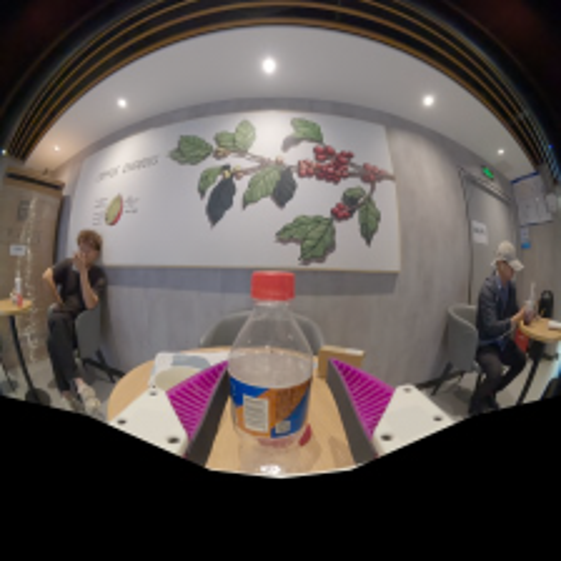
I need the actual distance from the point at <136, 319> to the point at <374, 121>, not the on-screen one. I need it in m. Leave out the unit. 2.45
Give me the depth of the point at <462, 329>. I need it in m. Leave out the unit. 1.02
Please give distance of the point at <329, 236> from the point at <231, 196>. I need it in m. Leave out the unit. 0.68
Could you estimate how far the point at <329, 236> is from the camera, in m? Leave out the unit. 1.33
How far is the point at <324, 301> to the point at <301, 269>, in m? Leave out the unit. 0.25
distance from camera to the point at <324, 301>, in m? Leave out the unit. 1.36
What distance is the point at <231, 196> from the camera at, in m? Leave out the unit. 1.32
